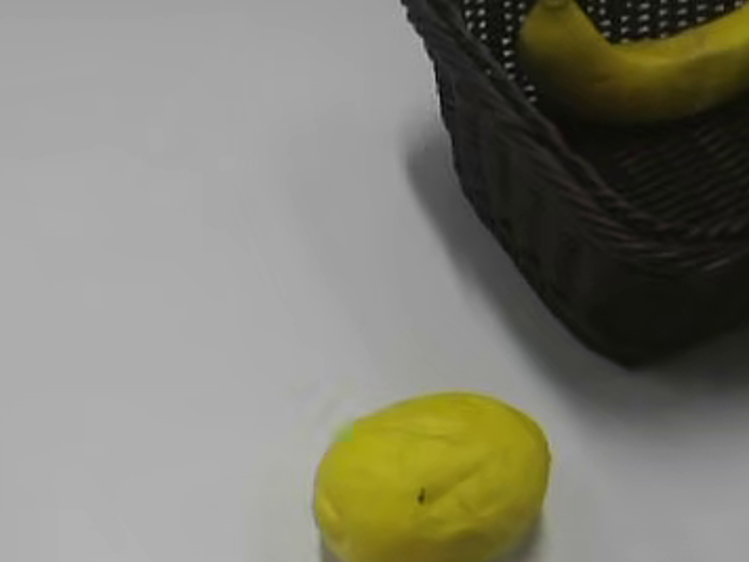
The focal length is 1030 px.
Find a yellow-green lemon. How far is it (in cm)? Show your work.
Position in the image: (432, 489)
Endpoints: (317, 521), (550, 455)
Apparent span = √((550 − 317)² + (521 − 455)²) = 242 px
True span ≈ 8.0 cm
Depth = focal length × true span ÷ apparent span = 1030 × 8.0 ÷ 242 = 34.0 cm
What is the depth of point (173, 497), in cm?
39.9
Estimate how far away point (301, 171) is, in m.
0.504
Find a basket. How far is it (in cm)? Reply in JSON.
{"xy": [598, 241], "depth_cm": 34.7}
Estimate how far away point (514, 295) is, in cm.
45.1
